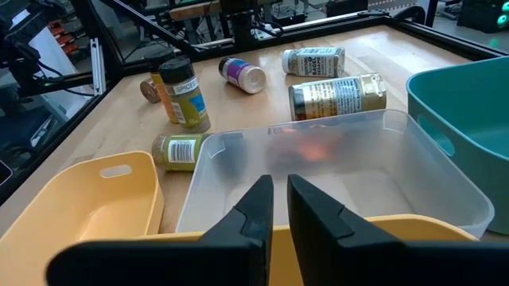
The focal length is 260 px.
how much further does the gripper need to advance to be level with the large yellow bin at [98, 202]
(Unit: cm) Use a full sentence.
In the pointing direction, the distance still to close between the jaws and the large yellow bin at [98, 202] is 16.5 centimeters.
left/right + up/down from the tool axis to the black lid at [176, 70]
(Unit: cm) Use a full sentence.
The in-plane displacement between the gripper axis and the black lid at [176, 70] amounts to 11.8 centimeters left and 2.5 centimeters up.
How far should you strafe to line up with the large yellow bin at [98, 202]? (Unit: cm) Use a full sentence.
Lining my fingers up with the large yellow bin at [98, 202] takes a sideways move of 19.5 centimeters left.
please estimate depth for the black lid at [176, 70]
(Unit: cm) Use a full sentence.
The black lid at [176, 70] appears at a camera distance of 35.8 centimeters.
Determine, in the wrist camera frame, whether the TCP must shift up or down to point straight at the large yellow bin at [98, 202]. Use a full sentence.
In the wrist camera image, pointing straight at the large yellow bin at [98, 202] requires the gripper to move down.
